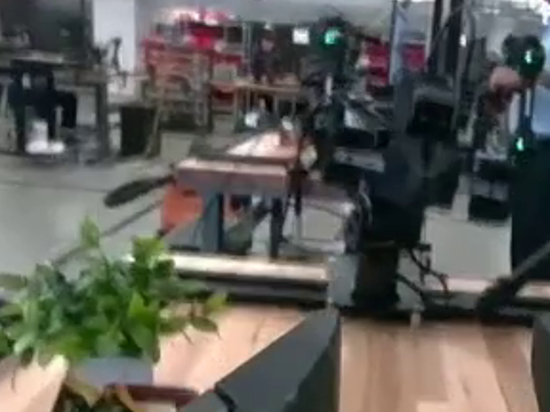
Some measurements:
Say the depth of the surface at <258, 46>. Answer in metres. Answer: 4.72
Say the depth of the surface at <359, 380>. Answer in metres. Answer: 0.62
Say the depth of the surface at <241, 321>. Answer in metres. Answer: 0.77
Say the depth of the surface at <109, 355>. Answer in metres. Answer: 0.49
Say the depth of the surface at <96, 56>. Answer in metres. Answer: 5.08
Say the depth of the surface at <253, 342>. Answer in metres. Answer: 0.71
